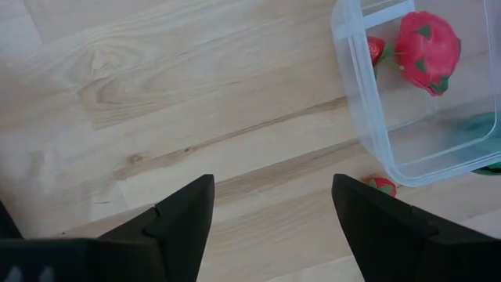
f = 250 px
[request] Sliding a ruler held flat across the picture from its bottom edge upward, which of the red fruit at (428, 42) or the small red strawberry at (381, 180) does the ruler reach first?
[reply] the small red strawberry
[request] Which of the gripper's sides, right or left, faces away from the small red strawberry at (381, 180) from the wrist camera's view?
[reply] left
